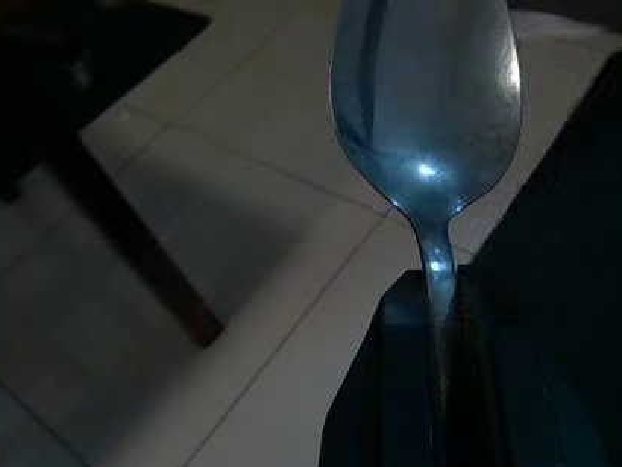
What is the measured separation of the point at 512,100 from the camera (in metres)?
0.122

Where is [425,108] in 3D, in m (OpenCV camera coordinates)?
(0.022, -0.024, 0.117)

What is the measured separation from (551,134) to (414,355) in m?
1.003

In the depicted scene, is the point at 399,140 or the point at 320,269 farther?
the point at 320,269

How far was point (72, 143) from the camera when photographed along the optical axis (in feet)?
2.168

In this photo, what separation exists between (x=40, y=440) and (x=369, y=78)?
0.936 m

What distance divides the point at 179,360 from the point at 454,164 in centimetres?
85.8

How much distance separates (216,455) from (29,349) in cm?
37.6

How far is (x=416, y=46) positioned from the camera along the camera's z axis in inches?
4.64

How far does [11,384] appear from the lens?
0.978 metres

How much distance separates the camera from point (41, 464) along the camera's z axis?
89.1 centimetres

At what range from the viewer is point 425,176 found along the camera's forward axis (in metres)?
0.116

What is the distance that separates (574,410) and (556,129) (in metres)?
1.016

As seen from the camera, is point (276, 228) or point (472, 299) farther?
point (276, 228)

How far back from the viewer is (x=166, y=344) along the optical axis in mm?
946

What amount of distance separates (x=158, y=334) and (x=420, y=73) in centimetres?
89.7

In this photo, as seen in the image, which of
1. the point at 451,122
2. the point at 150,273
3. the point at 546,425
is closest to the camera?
the point at 546,425

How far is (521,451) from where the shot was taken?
0.065m

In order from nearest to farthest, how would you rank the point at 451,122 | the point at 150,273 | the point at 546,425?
the point at 546,425 < the point at 451,122 < the point at 150,273

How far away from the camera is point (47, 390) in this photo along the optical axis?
95.4cm

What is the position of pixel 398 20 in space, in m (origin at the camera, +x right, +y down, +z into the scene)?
(0.017, -0.042, 0.119)

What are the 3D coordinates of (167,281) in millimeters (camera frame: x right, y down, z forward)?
(-183, 60, 824)

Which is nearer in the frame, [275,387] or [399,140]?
[399,140]
